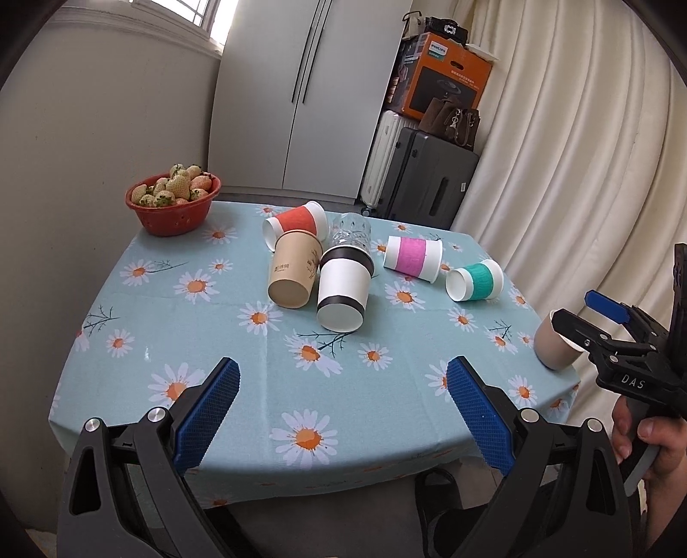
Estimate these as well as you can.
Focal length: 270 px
how long the brown paper cup at x=296, y=258 is? Give it in millimetres. No need to be exact. Number only.
Answer: 104
Can you tell how far the brown paper cup at x=296, y=258 is from the camera? Give it in millimetres. No need to be exact. Number only.
Answer: 320
Can you estimate how wide the brown paper cup at x=296, y=258 actually is? Give it in millimetres. No need to be exact. Number only.
Answer: 56
Can you tell how far the orange box at x=435, y=66 is from the camera? Give it in millimetres. No need to be exact. Number only.
Answer: 964
